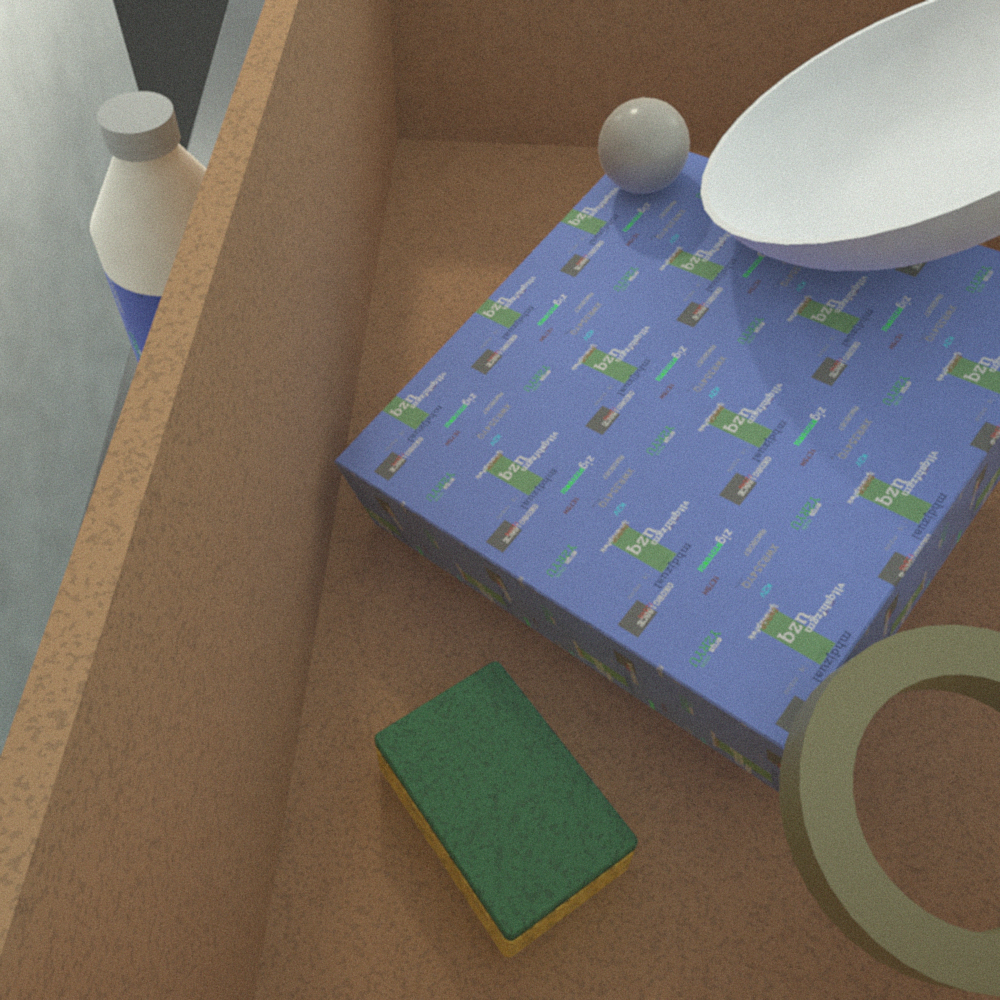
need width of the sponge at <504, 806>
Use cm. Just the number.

6.4

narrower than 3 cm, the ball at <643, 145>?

nope

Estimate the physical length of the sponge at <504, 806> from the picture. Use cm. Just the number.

9.4

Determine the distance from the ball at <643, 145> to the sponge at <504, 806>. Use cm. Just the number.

29.3

